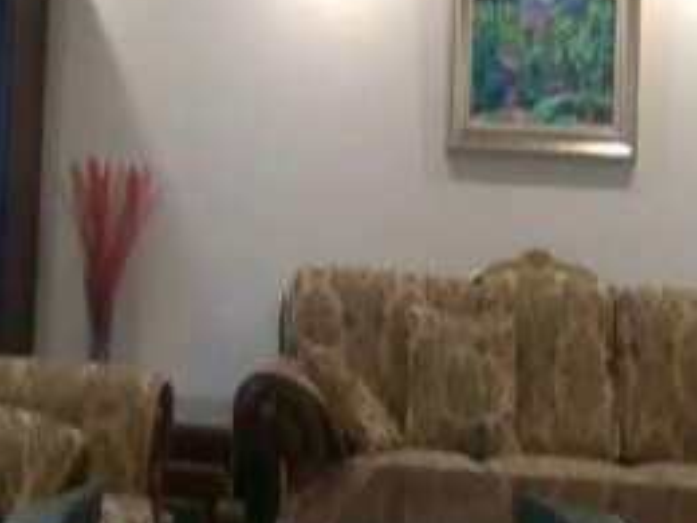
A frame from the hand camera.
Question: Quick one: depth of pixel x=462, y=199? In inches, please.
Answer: 150.4 inches

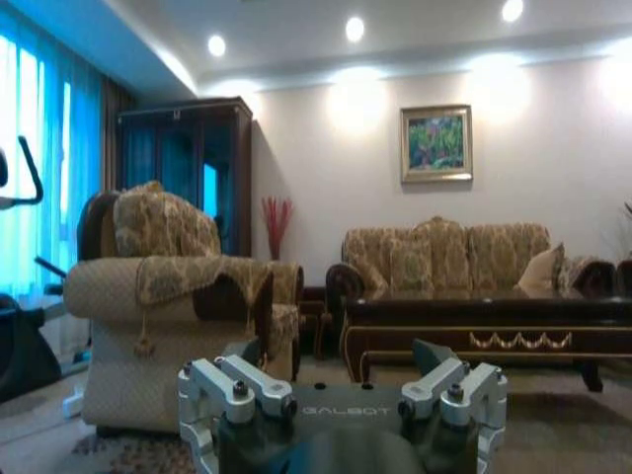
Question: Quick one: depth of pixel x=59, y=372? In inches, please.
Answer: 95.2 inches

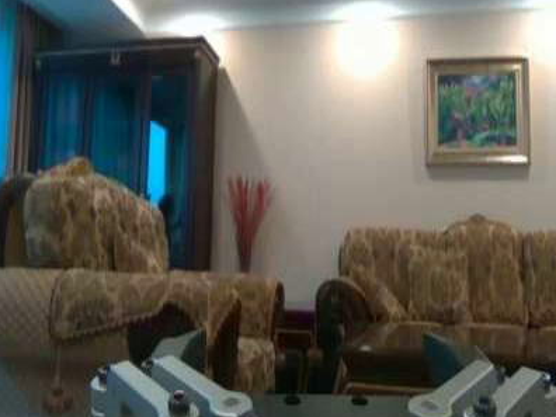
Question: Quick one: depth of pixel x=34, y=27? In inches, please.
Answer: 161.1 inches

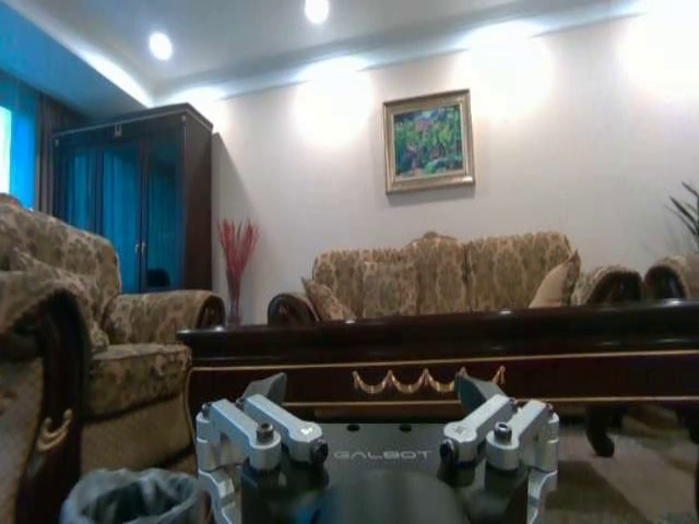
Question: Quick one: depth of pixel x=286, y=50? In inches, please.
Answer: 139.8 inches

